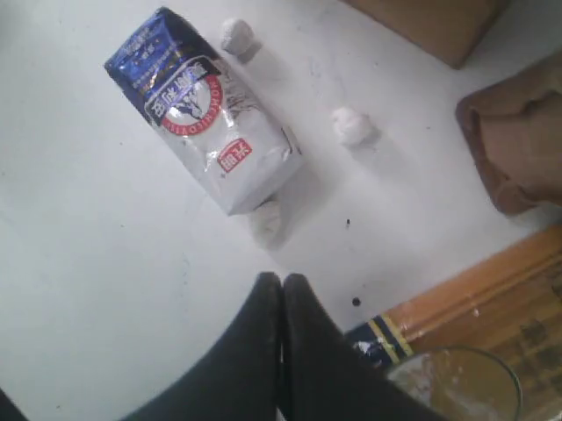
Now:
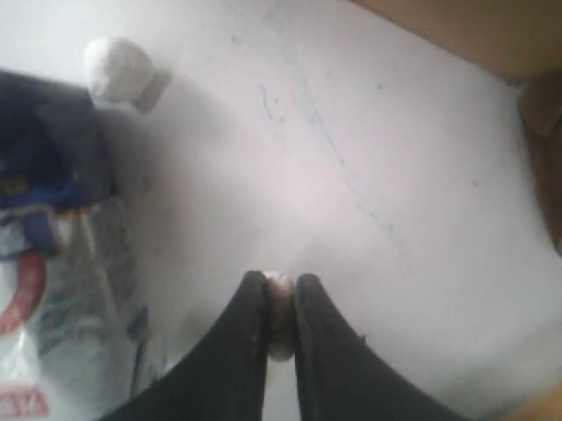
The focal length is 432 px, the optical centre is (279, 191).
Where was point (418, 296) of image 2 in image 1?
[384, 191]
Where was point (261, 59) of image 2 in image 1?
[311, 41]
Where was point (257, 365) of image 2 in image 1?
on the gripper
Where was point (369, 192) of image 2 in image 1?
[362, 123]
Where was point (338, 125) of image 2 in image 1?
[349, 82]
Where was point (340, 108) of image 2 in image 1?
[352, 72]
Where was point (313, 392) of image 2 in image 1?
on the gripper
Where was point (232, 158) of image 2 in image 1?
[286, 94]
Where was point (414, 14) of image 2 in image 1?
[392, 19]
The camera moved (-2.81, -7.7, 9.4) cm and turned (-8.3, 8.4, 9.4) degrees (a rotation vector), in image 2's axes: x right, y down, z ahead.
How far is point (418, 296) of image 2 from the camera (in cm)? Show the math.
Same point in image 1: (384, 191)
Lens distortion: small
Without the rotation = (384, 191) rotated by (8.3, -8.4, -9.4) degrees = (313, 117)
Disparity in y = 117 − 296 = -179 px
Pixels from centre = 117 − 191 = -74 px
Depth = (focal length × move down − pixels from centre × move ahead) / disparity = (432 × (-7.7) − (-74) × 9.4) / (-179) = (-3326.4 − (-695.6)) / (-179) = -2630.8 / (-179) = 14.7 cm
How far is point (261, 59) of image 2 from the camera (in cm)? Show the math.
Same point in image 1: (311, 41)
Lens distortion: small
Without the rotation = (311, 41) rotated by (8.3, -8.4, -9.4) degrees = (216, -32)
Disparity in y = -32 − 59 = -91 px
Pixels from centre = -32 − 191 = -223 px
Depth = (focal length × move down − pixels from centre × move ahead) / disparity = (432 × (-7.7) − (-223) × 9.4) / (-91) = (-3326.4 − (-2096.2)) / (-91) = -1230.2 / (-91) = 13.5 cm
